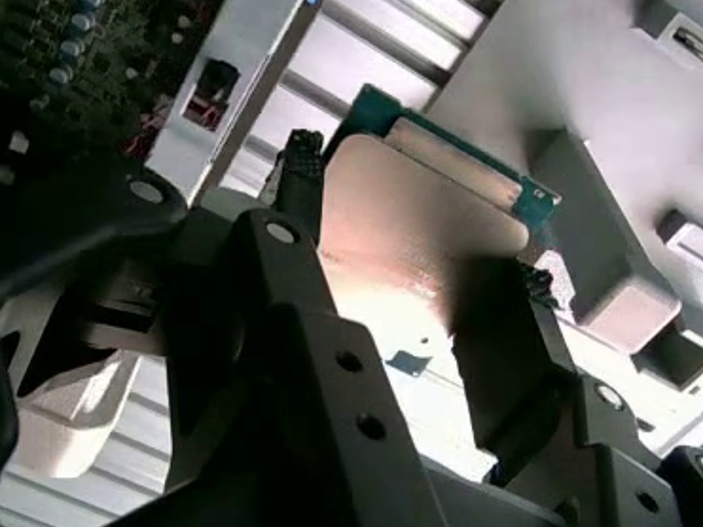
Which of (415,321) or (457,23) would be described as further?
(457,23)

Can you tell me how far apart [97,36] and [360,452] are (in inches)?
12.60

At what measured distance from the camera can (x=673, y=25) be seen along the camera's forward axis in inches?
12.93

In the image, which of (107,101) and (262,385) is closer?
(262,385)

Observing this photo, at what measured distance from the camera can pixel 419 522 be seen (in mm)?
69

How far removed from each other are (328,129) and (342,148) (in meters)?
0.258

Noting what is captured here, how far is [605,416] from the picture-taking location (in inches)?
4.42

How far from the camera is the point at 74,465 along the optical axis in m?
0.285

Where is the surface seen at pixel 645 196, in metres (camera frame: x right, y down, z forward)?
(0.155, -0.035, 0.397)

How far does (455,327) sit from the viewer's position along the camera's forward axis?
15.6 cm

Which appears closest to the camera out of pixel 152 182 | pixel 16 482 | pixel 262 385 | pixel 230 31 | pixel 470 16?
pixel 262 385

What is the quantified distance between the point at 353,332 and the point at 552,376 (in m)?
0.048

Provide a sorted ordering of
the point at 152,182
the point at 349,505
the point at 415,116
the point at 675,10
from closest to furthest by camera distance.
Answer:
1. the point at 349,505
2. the point at 152,182
3. the point at 415,116
4. the point at 675,10

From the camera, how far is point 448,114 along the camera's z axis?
0.378m

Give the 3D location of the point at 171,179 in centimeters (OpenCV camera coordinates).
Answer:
(-5.2, -2.4, 21.7)

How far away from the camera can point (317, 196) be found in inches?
5.08

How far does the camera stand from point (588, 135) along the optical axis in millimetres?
381

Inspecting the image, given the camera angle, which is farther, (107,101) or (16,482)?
(16,482)

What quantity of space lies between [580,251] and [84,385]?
196 mm

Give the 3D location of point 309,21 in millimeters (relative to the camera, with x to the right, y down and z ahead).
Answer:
(-19, -110, 346)

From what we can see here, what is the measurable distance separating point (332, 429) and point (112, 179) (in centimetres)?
5.2

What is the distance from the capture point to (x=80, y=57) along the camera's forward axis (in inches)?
13.80

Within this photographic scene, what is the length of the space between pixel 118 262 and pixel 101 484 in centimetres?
48.5
